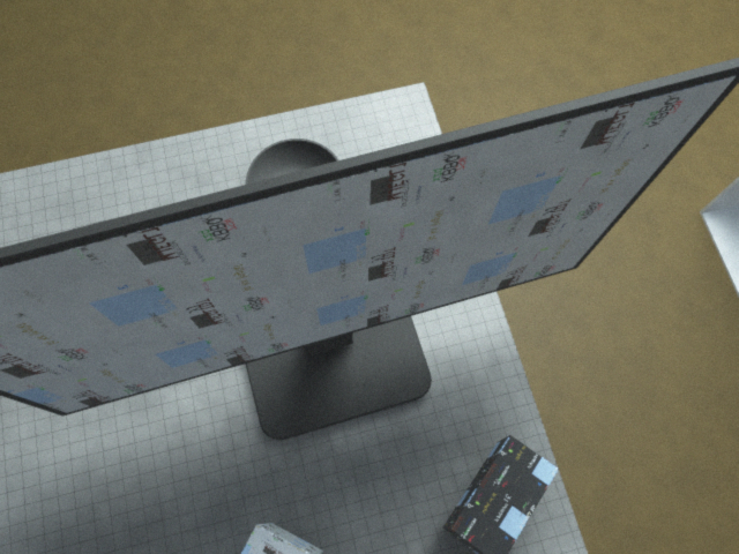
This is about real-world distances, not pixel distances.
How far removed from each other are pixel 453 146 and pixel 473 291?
348 millimetres

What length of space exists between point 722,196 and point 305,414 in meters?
1.385

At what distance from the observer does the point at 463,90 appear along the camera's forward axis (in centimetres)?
191.7

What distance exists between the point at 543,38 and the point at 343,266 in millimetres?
1703

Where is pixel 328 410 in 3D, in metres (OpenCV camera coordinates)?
(-0.050, 0.164, 0.802)

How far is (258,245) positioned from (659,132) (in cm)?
30.4

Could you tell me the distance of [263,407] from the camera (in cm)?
80.2

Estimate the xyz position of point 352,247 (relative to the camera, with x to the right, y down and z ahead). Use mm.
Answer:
(-13, -23, 509)

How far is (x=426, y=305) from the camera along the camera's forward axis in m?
0.729

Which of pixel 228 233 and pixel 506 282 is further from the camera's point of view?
pixel 506 282

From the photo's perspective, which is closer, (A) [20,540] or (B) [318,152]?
(A) [20,540]

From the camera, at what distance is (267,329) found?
639 millimetres

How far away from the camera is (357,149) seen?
94.0 cm

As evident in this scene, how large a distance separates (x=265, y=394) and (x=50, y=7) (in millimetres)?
1763

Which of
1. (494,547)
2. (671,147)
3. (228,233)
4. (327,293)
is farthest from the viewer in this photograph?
(494,547)

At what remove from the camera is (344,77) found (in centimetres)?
192.8

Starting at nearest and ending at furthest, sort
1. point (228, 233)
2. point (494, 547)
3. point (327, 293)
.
point (228, 233) → point (327, 293) → point (494, 547)

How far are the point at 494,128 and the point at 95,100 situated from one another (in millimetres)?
1774

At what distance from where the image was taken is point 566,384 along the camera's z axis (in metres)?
1.622

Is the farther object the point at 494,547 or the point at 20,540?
the point at 20,540

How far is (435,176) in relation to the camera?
0.437 m

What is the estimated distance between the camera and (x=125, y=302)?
1.571 feet

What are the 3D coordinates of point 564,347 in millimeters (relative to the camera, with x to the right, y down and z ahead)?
(493, 180, 1655)
